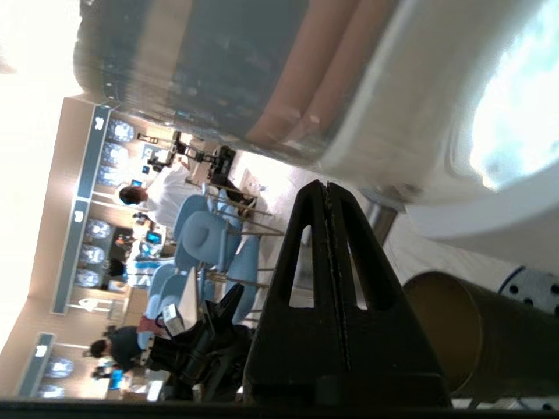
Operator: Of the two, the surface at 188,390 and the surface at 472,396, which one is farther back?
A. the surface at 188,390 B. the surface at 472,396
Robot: A
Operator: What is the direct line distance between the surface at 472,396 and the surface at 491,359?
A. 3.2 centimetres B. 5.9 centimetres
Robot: A
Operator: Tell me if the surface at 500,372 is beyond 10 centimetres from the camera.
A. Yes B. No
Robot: A
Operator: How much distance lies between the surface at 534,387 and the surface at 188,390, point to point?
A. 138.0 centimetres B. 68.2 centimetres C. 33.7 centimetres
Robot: B
